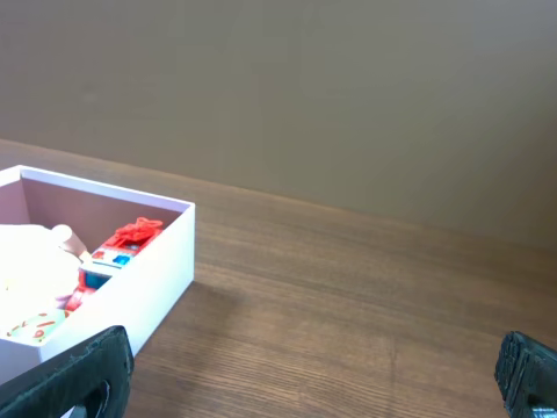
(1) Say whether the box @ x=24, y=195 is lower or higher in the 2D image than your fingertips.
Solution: The box @ x=24, y=195 is higher in the 2D image.
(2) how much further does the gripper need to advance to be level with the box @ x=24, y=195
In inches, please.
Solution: It's 11.1 inches.
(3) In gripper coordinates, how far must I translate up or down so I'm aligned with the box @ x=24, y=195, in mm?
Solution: Move 77 millimetres down.
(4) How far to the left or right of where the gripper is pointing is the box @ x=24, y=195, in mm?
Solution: Estimate: 308 millimetres to the left.
